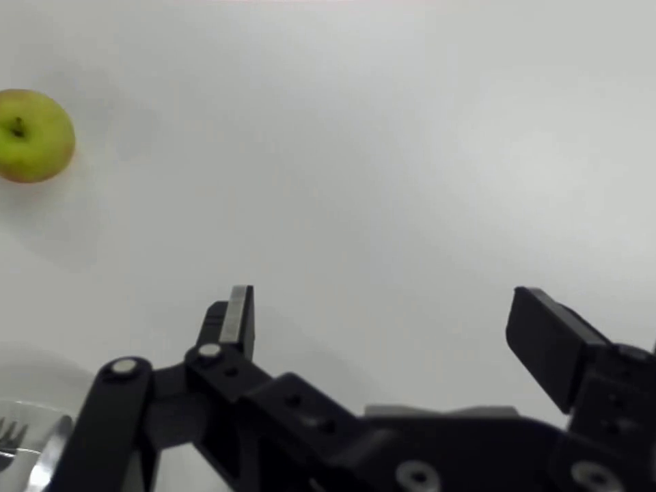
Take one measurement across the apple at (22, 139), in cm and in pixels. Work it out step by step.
Real size ≈ 6.5 cm
Opposite edges: (22, 89), (22, 182)
Apparent size = 182 − 89 = 93 px
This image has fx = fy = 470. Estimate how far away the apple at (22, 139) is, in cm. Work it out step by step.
Distance from the camera = focal length × real size ÷ apparent size = 470 × 6.5 ÷ 93 = 32.8 cm
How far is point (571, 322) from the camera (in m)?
0.13
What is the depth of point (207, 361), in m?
0.11
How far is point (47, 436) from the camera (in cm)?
38.1
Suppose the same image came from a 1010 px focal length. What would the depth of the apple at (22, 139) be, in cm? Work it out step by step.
Distance from the camera = focal length × real size ÷ apparent size = 1010 × 6.5 ÷ 93 = 70.6 cm
